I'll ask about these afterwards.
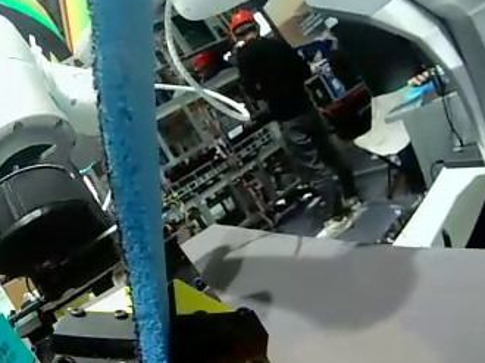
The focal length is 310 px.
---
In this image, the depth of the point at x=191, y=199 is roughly 8 feet.
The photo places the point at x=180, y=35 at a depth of 8 feet.
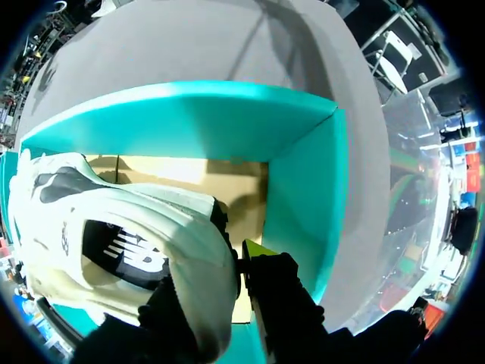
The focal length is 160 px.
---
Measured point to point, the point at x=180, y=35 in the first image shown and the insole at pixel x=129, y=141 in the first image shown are 9 feet apart.
